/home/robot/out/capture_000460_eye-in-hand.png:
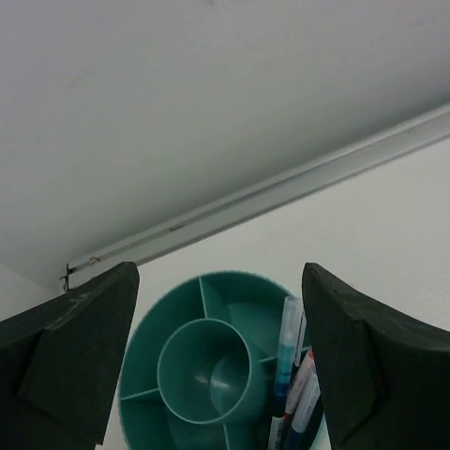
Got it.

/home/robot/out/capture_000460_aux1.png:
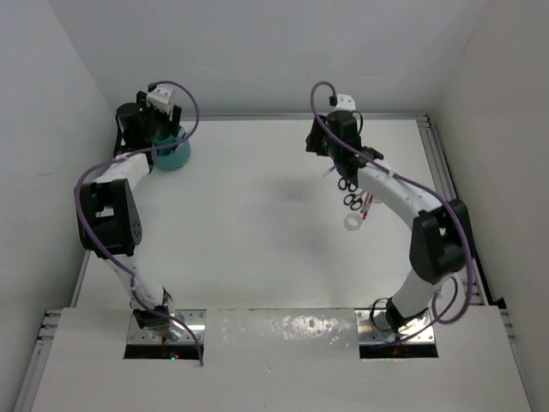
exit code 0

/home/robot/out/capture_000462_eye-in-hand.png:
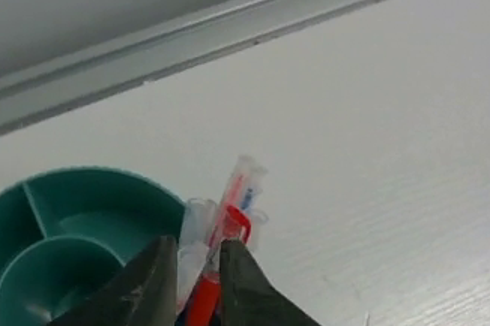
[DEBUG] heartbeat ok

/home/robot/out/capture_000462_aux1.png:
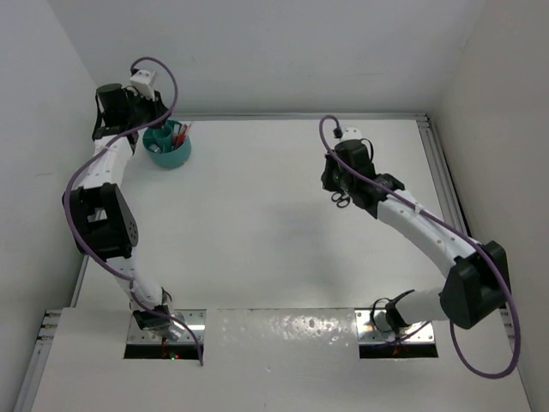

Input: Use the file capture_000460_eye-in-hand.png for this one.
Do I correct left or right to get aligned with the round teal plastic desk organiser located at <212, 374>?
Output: left
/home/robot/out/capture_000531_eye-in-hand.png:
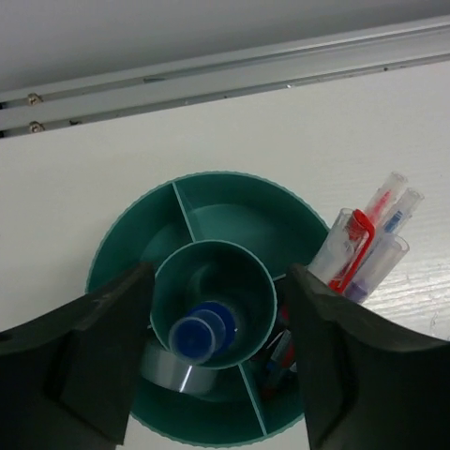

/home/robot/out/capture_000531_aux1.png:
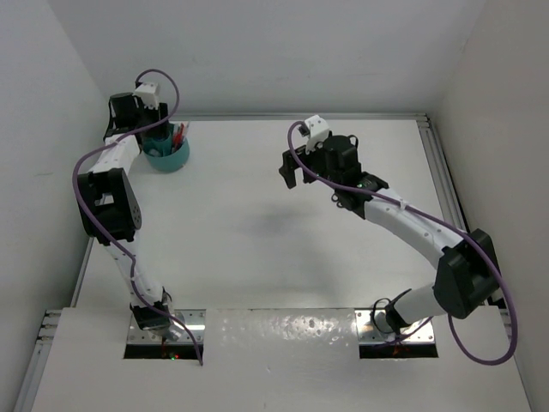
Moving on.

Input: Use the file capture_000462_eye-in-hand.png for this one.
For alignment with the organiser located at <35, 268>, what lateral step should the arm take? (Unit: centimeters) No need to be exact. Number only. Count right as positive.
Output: -8
